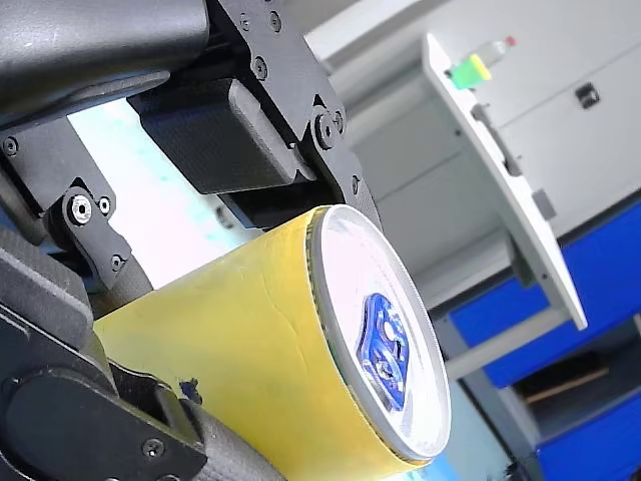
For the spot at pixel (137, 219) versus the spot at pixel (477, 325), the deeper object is the spot at pixel (477, 325).
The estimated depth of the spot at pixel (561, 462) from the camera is 2.91 metres.
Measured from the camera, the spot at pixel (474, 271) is 2.56 metres away.
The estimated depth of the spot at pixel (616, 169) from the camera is 2.23 metres.
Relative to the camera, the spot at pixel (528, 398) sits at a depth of 3.19 metres.
